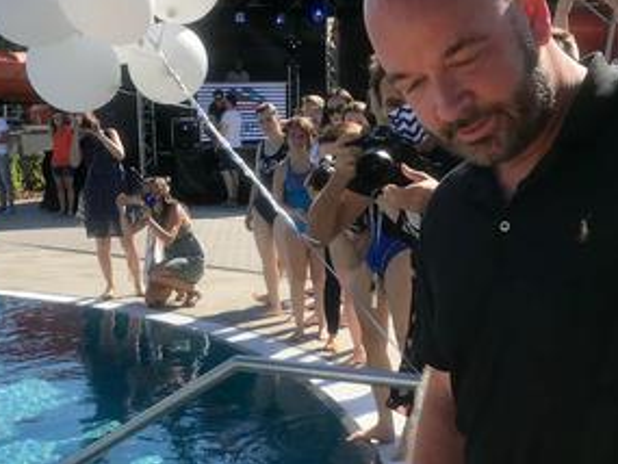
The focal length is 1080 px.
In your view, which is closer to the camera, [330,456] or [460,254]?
[460,254]

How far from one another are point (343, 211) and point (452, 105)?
3.35 meters

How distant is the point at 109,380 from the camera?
323 inches

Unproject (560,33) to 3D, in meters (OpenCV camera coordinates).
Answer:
(0.77, -0.60, 3.41)

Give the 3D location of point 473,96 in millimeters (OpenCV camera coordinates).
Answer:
(246, -201, 1653)

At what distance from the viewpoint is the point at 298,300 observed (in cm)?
839

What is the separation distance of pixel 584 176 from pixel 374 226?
15.0ft

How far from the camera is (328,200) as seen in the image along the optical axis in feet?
15.9

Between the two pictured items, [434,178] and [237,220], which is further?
[237,220]

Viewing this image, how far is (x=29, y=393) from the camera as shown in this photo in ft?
26.2

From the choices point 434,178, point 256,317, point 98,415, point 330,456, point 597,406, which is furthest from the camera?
point 256,317

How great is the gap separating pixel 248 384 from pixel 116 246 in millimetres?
5579

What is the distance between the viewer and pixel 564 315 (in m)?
1.55

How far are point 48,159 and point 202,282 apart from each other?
7.68 meters

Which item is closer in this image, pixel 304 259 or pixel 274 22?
pixel 304 259

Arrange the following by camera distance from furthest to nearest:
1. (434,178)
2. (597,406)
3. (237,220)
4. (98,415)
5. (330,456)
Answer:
(237,220)
(98,415)
(330,456)
(434,178)
(597,406)

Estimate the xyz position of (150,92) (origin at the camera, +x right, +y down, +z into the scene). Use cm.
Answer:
(-114, -100, 791)

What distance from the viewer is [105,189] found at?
390 inches

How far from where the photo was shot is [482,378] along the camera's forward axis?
5.52 ft

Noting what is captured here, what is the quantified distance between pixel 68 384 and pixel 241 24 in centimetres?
1072

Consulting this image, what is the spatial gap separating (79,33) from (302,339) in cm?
277

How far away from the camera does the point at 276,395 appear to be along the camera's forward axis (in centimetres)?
765

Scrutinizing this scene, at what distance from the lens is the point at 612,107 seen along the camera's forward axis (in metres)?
1.62
